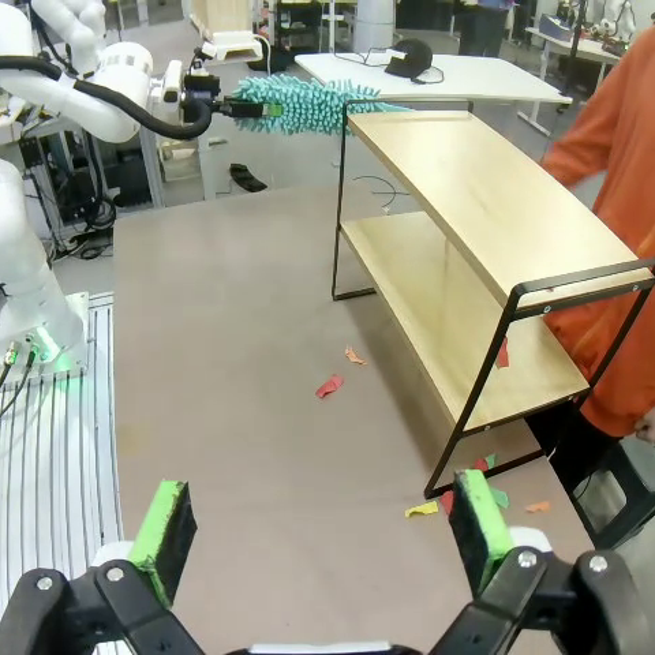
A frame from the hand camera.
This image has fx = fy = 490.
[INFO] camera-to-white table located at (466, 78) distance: 184 centimeters.
